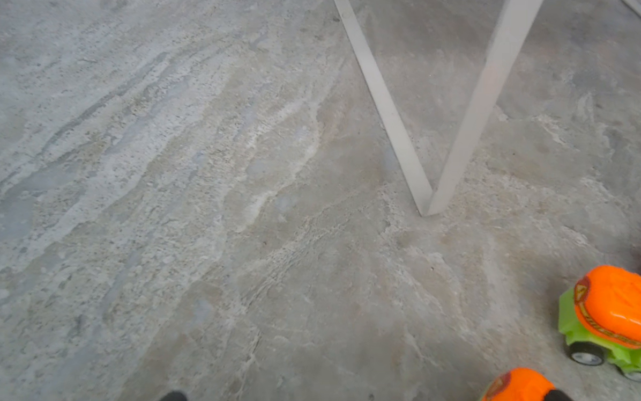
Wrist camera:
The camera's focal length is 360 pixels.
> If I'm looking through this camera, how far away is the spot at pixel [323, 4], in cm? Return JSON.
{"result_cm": 29}
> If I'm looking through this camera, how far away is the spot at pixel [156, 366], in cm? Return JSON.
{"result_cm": 15}
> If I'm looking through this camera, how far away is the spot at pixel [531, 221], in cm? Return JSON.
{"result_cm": 19}
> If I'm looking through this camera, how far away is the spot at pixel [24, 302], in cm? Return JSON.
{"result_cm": 17}
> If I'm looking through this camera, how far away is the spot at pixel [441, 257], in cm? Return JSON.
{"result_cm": 18}
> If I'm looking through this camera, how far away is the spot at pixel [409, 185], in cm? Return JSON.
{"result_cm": 20}
